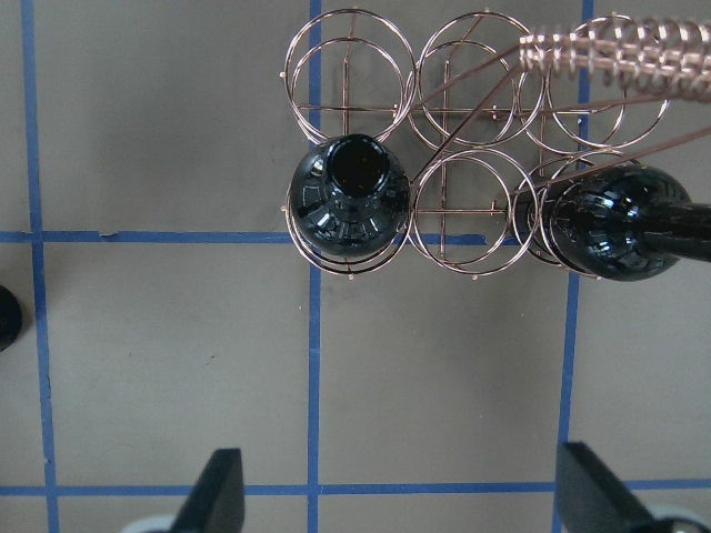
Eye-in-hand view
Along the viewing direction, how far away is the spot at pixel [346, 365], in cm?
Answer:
47.4 centimetres
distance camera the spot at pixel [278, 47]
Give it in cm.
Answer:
43.8 centimetres
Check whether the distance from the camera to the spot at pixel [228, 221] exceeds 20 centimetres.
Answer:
yes
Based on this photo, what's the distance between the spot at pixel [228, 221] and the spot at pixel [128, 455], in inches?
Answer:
9.4 inches
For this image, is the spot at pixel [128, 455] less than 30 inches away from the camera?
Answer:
yes
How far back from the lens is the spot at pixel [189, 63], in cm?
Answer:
43.7 centimetres
